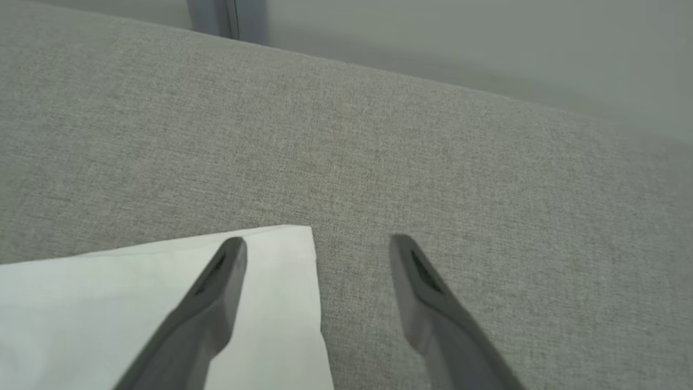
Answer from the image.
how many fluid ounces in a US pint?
A US pint is 16 US fluid ounces.

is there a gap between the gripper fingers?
Yes, the two fingers are held apart.

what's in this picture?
Two dark gripper fingers reach over a grey woven surface with a piece of white cloth lying on the left, and a pale wall behind.

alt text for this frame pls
Open gripper above white fabric on a grey textured surface.

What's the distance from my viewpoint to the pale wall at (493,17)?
~0.449 m.

